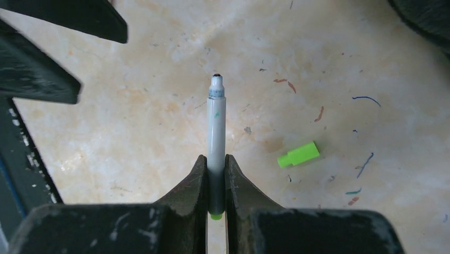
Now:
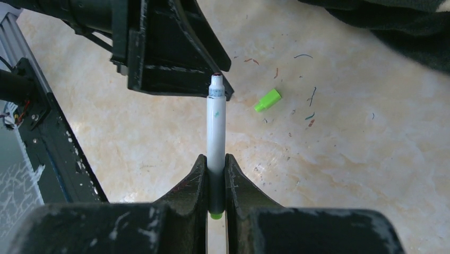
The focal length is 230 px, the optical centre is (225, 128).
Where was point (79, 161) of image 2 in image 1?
[30, 155]
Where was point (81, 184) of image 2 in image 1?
[34, 186]
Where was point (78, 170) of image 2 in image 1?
[29, 166]
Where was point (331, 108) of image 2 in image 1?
[387, 190]
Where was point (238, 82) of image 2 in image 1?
[260, 110]
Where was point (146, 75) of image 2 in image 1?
hidden
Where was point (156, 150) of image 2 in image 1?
[133, 172]
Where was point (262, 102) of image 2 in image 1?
[291, 156]
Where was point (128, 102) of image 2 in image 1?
[96, 93]
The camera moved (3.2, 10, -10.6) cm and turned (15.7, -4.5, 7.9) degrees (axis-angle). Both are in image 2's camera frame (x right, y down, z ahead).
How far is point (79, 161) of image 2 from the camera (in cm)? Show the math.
Match in image 1: (30, 155)
Lens distortion: small
With the camera's turn undone = (30, 155) rotated by (-15.7, 4.5, -7.9) degrees = (54, 246)
Shift in y = 246 − 161 = 85 px
Pixels from centre = 246 − 128 = 118 px
Depth = (focal length × move down − pixels from centre × move ahead) ÷ shift = (230 × 10 − 118 × (-10.6)) ÷ 85 = (2300 − (-1250.8)) ÷ 85 = 3550.8 ÷ 85 = 41.8 cm
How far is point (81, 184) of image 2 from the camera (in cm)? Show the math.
Match in image 1: (34, 186)
Lens distortion: small
With the camera's turn undone = (34, 186) rotated by (-15.7, 4.5, -7.9) degrees = (55, 281)
Shift in y = 281 − 184 = 97 px
Pixels from centre = 281 − 128 = 153 px
Depth = (focal length × move down − pixels from centre × move ahead) ÷ shift = (230 × 10 − 153 × (-10.6)) ÷ 97 = (2300 − (-1621.8)) ÷ 97 = 3921.8 ÷ 97 = 40.4 cm
